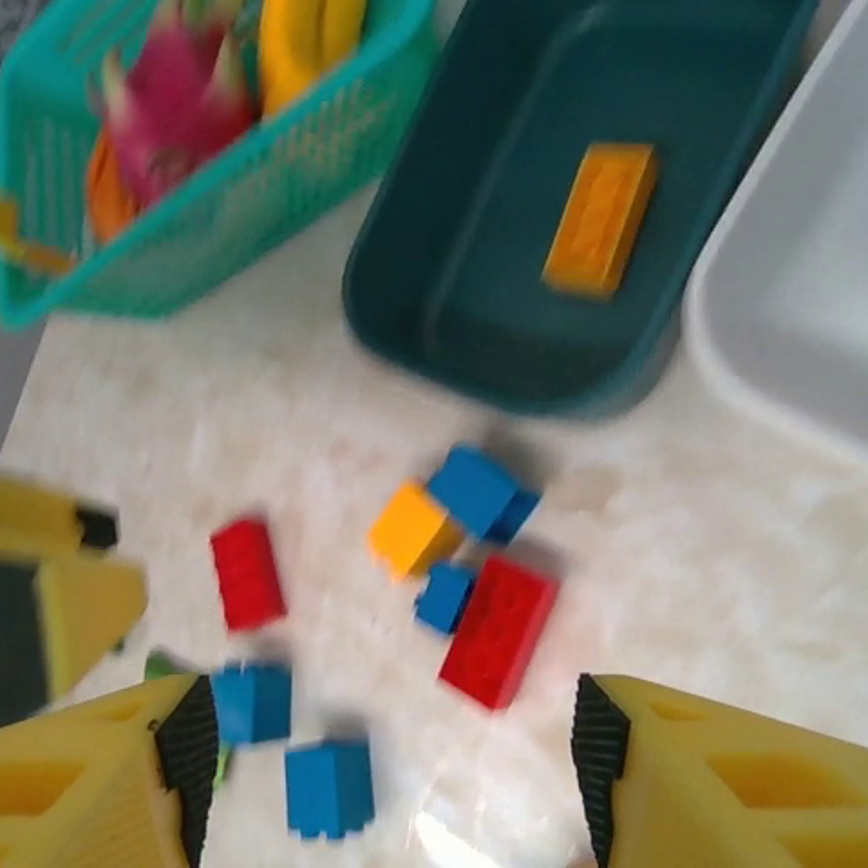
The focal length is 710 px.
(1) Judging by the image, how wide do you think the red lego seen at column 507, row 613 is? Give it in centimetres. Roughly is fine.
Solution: Probably around 3 centimetres.
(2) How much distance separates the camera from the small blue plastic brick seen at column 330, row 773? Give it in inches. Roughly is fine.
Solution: Maybe 14 inches.
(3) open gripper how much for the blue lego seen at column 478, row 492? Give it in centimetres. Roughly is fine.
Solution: Best guess: 3 centimetres.
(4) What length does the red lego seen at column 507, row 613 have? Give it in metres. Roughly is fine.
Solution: around 0.06 metres
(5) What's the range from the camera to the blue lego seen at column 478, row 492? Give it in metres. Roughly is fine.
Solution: Approximately 0.33 metres.
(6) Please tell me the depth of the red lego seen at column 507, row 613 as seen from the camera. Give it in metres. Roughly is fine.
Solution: 0.32 metres, roughly.
